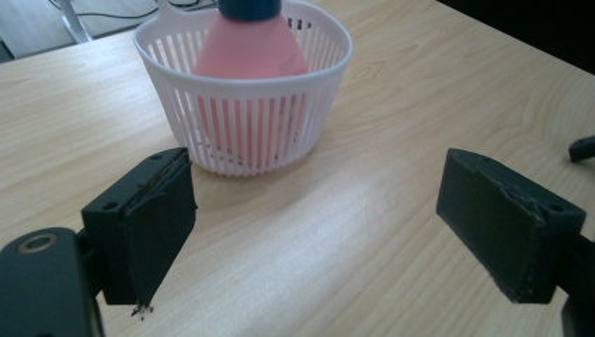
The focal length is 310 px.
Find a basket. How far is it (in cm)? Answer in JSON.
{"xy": [244, 132], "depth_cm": 20.0}
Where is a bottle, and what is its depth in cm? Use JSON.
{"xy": [250, 48], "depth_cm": 17.8}
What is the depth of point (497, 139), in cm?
30.4
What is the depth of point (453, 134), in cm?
30.2
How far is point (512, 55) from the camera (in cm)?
41.2
